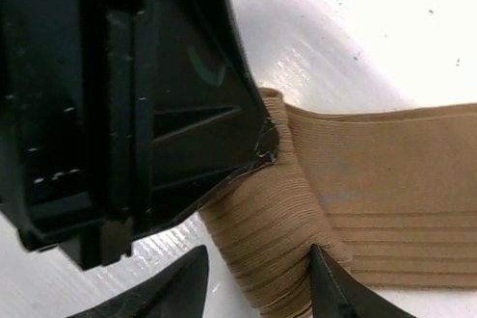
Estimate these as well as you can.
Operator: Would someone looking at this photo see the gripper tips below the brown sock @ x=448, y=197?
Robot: Yes.
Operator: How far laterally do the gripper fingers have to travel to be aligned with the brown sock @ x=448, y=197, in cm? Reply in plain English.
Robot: Relative to the jaws, the side-to-side position of the brown sock @ x=448, y=197 is 8.4 cm to the right.
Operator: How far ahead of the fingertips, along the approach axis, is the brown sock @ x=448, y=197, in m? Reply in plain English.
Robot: In the gripper's forward direction, the gap from the tips to the brown sock @ x=448, y=197 measures 0.031 m.
